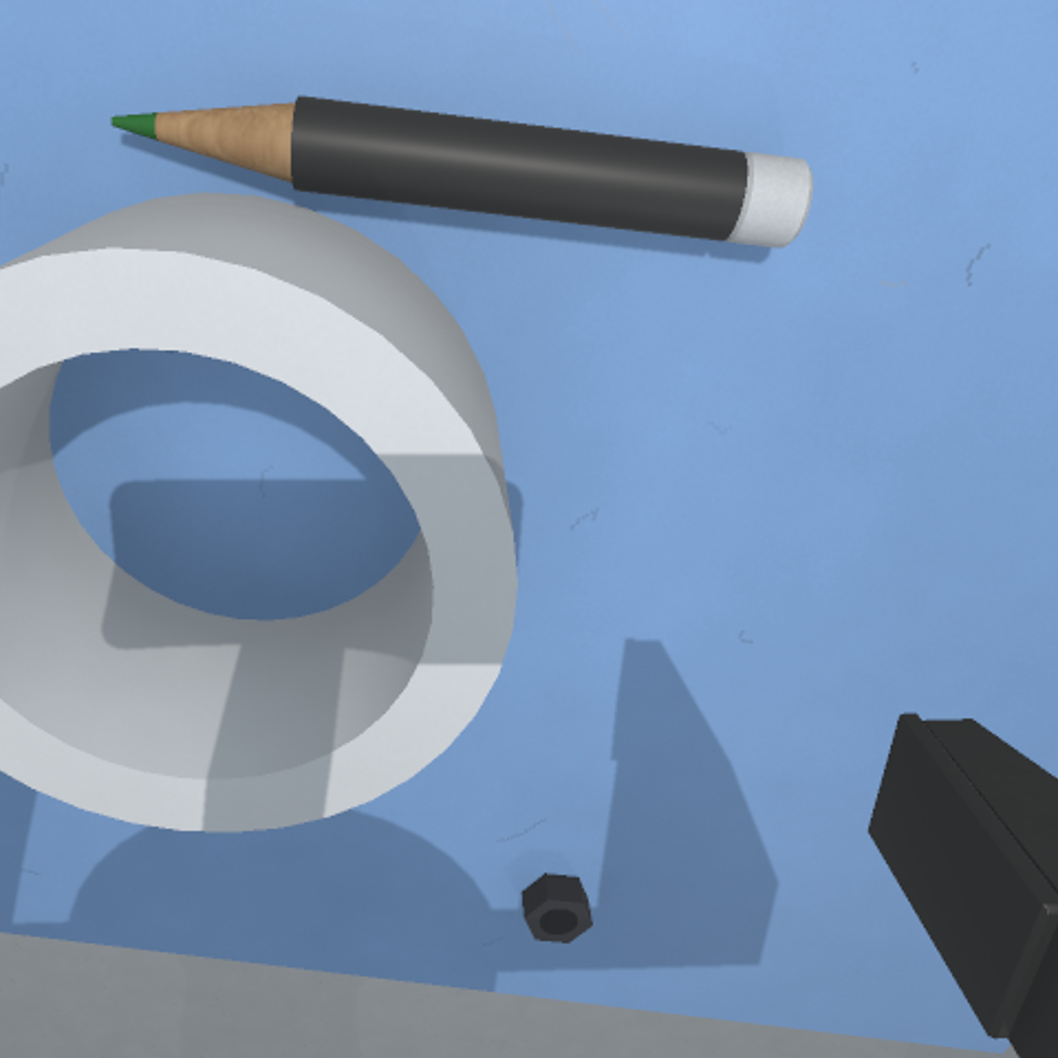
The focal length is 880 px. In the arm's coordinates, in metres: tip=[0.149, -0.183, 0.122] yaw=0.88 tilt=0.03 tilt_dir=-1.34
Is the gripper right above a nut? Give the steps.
Nut: at (556, 920)
Going straight down, the gripper lands at: (391, 423)
Offset right in the picture ~ 0.038 m
Offset up in the picture ~ -0.143 m
Picture right, in the arm's axes = (cos(yaw), sin(yaw)) = (cos(0.88), sin(0.88)) = (0.637, 0.771)
Picture up, in the arm's axes = (-sin(yaw), cos(yaw)) = (-0.771, 0.637)
Move = offset right * picture right + offset up * picture up = 0.038 * (0.637, 0.771) + (-0.143) * (-0.771, 0.637) = (0.134, -0.062) m
Goal = tip + move = (0.149, -0.183) + (0.134, -0.062) = (0.283, -0.245) m
Distance to move = sqrt(0.134**2 + (-0.062)**2) = 0.148 m
Lined up (within 0.02 m)? 0.148 >= 0.02, so no
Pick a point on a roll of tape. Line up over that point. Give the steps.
Roll of tape: at (124, 655)
Going straight down, the gripper lands at: (391, 423)
Offset right in the picture ~ -0.052 m
Offset up in the picture ~ -0.039 m
Picture right, in the arm's axes = (cos(yaw), sin(yaw)) = (cos(0.88), sin(0.88)) = (0.637, 0.771)
Picture up, in the arm's axes = (-sin(yaw), cos(yaw)) = (-0.771, 0.637)
Move = offset right * picture right + offset up * picture up = -0.052 * (0.637, 0.771) + (-0.039) * (-0.771, 0.637) = (-0.003, -0.065) m
Goal = tip + move = (0.149, -0.183) + (-0.003, -0.065) = (0.146, -0.248) m
Distance to move = sqrt((-0.003)**2 + (-0.065)**2) = 0.065 m
Lined up before the move (within 0.02 m)? 0.065 >= 0.02, so no
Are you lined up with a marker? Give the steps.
Marker: at (501, 168)
Going straight down, the gripper lands at: (391, 423)
Offset right in the picture ~ 0.021 m
Offset up in the picture ~ 0.047 m
Picture right, in the arm's axes = (cos(yaw), sin(yaw)) = (cos(0.88), sin(0.88)) = (0.637, 0.771)
Picture up, in the arm's axes = (-sin(yaw), cos(yaw)) = (-0.771, 0.637)
Move = offset right * picture right + offset up * picture up = 0.021 * (0.637, 0.771) + 0.047 * (-0.771, 0.637) = (-0.023, 0.046) m
Goal = tip + move = (0.149, -0.183) + (-0.023, 0.046) = (0.126, -0.137) m
Distance to move = sqrt((-0.023)**2 + 0.046**2) = 0.051 m
Lined up (within 0.02 m)? 0.051 >= 0.02, so no
